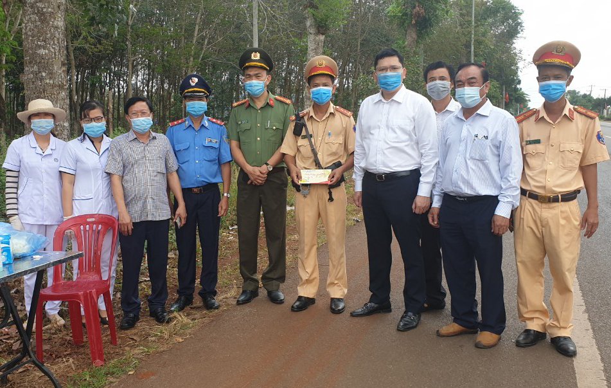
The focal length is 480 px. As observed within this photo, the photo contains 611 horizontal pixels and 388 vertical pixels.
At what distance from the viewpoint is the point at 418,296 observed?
13.5 feet

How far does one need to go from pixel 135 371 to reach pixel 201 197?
174cm

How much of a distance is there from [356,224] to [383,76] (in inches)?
186

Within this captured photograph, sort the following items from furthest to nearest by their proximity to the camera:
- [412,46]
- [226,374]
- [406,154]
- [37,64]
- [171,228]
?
[412,46]
[171,228]
[37,64]
[406,154]
[226,374]

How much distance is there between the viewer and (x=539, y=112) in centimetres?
369

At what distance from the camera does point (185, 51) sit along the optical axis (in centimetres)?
2241

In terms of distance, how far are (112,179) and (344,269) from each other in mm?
2227

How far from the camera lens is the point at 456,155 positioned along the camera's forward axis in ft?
12.5

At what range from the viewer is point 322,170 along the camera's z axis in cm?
442

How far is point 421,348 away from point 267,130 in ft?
8.12

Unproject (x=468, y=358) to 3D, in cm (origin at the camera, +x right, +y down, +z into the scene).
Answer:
(116, 117, 345)

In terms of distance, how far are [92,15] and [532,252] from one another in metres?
6.89

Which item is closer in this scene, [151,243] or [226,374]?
[226,374]

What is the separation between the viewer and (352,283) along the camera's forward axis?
5258mm

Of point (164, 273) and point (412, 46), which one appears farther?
point (412, 46)

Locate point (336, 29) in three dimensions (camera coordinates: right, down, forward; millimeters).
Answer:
(1654, -8823, 25984)

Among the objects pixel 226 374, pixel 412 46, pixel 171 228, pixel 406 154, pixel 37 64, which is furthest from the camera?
pixel 412 46

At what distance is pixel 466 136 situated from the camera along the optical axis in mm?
3752

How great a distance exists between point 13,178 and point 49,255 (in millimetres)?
1188

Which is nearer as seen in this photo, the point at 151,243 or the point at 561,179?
the point at 561,179

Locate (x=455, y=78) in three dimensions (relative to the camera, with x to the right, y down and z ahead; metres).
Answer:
(1.21, -0.93, 3.91)

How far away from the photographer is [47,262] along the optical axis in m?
3.13

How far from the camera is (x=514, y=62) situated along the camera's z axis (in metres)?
40.3
